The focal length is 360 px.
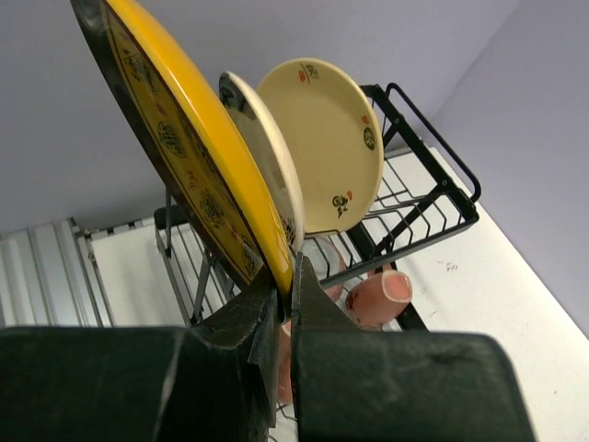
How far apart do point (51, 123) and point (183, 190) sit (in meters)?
0.251

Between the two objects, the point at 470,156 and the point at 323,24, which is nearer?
the point at 323,24

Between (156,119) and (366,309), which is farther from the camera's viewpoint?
(366,309)

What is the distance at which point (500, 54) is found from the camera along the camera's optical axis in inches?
24.80

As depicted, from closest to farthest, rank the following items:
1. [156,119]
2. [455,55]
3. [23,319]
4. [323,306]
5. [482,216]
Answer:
[323,306], [156,119], [23,319], [455,55], [482,216]

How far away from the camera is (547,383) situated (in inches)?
22.55

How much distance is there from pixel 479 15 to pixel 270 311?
646mm

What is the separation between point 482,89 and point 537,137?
136mm

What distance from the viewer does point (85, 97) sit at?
359 millimetres

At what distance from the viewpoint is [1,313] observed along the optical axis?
418 millimetres

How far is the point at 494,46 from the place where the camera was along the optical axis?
0.635 m

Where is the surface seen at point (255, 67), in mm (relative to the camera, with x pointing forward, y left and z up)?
(430, 55, 181)

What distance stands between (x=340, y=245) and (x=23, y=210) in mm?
434

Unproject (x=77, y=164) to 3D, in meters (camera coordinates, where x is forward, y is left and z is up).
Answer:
(0.427, 0.267, 0.065)

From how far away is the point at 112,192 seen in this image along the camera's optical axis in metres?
0.498

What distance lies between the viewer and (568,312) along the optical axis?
661 millimetres

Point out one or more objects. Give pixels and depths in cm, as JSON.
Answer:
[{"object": "yellow-and-dark ornate plate", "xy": [176, 138], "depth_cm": 18.5}]

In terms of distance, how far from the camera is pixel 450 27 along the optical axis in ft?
1.797
